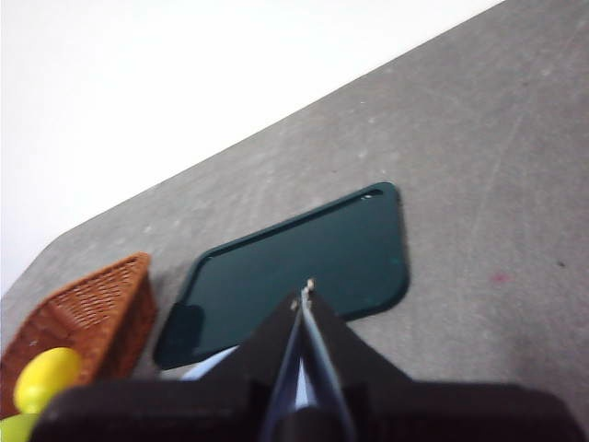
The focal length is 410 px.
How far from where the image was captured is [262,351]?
0.295 feet

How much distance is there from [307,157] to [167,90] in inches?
13.59

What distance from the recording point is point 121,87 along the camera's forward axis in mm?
765

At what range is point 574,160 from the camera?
0.321 meters

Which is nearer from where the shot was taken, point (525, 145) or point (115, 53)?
point (525, 145)

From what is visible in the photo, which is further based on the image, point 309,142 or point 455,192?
point 309,142

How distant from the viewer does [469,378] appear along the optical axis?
0.243m

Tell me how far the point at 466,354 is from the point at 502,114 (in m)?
0.265

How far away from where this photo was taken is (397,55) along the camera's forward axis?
2.276 feet

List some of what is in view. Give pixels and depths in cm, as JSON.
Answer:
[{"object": "lemon", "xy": [46, 378], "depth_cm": 38.0}, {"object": "basket", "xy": [87, 308], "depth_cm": 51.5}]

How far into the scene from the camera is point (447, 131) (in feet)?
1.460

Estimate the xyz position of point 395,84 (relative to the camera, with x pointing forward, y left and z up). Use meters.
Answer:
(0.611, -0.137, 0.199)

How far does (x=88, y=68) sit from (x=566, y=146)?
75.4 cm

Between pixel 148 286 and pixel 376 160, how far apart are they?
29.1 cm

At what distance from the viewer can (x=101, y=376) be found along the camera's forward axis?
36.0 cm

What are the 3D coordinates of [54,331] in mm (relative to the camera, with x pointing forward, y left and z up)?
(511, 303, -137)

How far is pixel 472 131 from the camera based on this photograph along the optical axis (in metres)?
0.421

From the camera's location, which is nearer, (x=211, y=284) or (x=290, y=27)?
(x=211, y=284)
